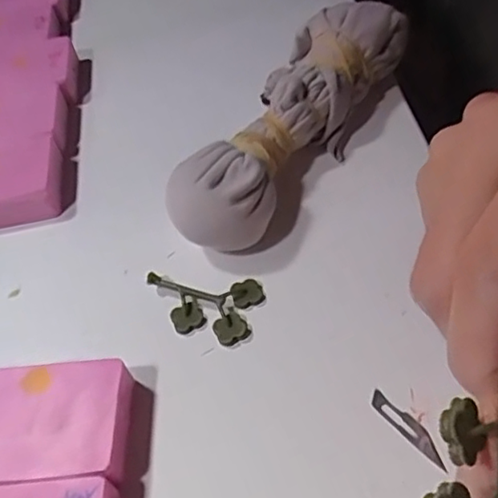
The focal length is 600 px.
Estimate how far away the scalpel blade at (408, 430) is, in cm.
22.6
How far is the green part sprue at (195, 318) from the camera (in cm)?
26.2
